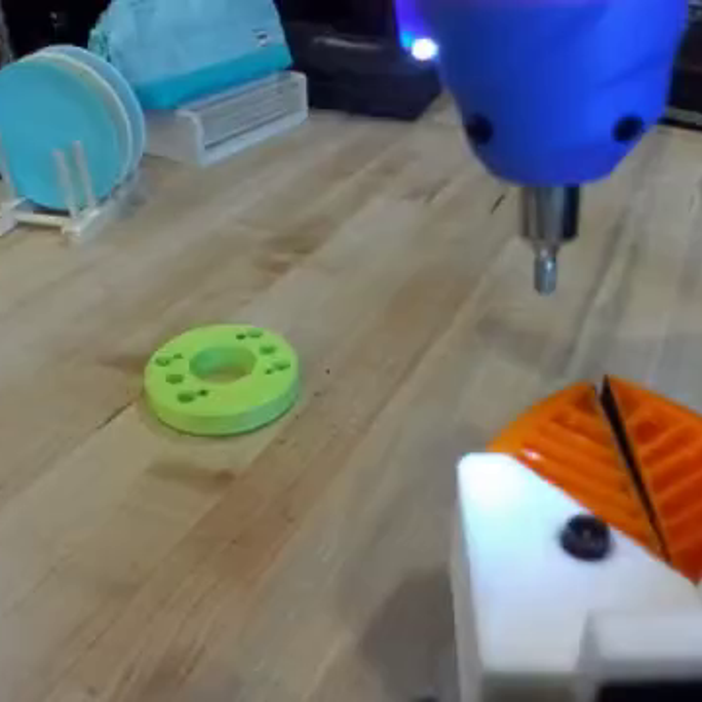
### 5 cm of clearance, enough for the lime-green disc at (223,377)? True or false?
False.

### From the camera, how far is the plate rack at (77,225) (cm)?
56.6 cm.

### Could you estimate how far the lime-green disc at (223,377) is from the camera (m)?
0.437 m.

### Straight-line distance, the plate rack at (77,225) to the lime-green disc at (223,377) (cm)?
23.4 cm.

